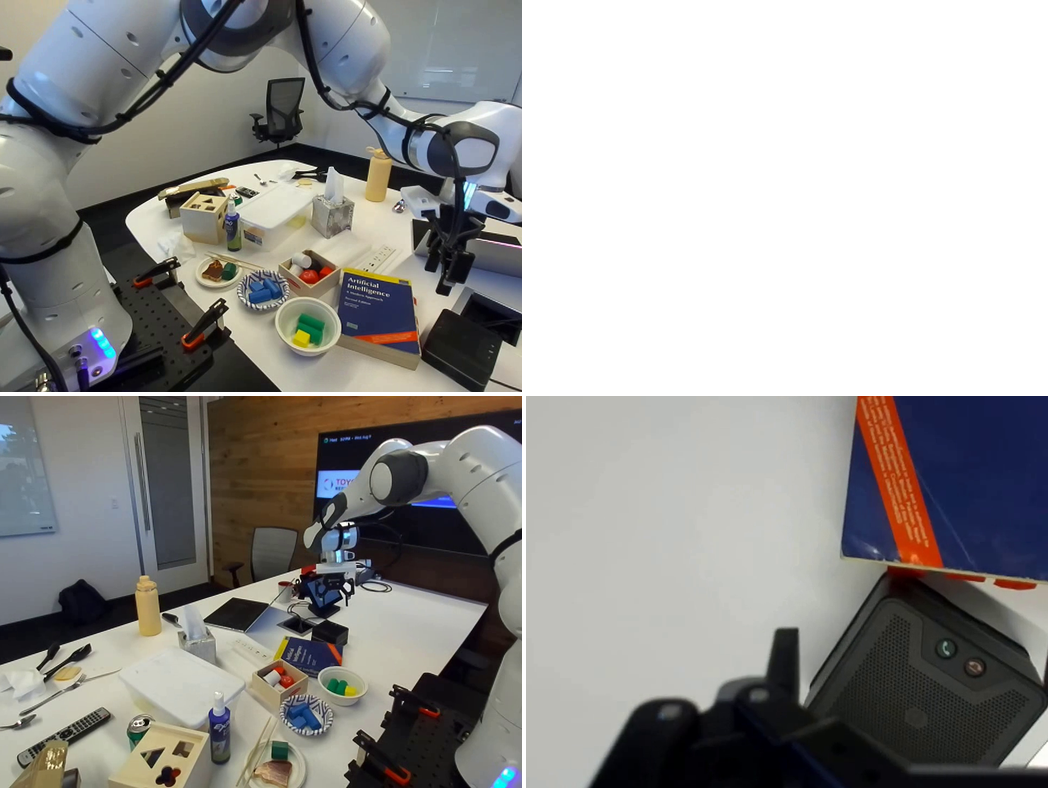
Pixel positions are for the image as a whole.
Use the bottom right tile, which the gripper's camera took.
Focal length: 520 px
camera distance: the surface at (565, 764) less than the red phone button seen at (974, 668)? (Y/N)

N.

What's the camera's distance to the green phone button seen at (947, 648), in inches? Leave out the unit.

12.5

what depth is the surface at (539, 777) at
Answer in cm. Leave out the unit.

48.3

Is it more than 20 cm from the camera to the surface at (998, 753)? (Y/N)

Y.

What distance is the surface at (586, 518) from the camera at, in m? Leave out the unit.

0.412

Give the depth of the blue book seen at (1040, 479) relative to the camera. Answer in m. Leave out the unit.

0.304

